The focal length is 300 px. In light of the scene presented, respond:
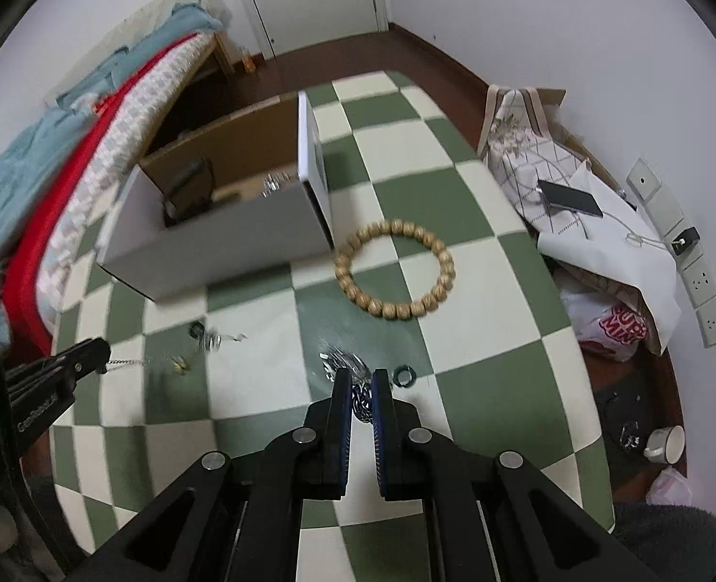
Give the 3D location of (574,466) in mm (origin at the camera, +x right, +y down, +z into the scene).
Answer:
(137, 109, 123)

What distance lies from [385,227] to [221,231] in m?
0.115

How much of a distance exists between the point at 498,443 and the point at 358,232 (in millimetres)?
170

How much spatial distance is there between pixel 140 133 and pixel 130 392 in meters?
0.737

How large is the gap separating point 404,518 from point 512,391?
0.329 ft

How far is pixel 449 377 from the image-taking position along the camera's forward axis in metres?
0.165

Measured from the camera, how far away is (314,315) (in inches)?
7.70

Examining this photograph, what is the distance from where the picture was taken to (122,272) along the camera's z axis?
178 mm

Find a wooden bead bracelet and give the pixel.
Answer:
(394, 269)

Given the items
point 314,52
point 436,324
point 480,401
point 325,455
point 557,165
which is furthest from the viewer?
point 314,52

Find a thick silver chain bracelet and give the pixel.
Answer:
(344, 360)

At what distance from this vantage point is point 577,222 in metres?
0.455

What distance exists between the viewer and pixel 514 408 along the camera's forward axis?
0.490 feet

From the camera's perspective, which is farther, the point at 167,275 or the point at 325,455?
the point at 167,275

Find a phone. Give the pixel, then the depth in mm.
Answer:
(571, 200), 475 mm

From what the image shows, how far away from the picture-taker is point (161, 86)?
2.214ft

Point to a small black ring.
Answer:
[404,377]

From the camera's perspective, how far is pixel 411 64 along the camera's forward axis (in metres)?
1.220

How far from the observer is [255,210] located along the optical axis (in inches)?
6.40

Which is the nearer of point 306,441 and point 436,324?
point 306,441

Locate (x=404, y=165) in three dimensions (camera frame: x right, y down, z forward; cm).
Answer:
(4.1, -11.1, 24.3)
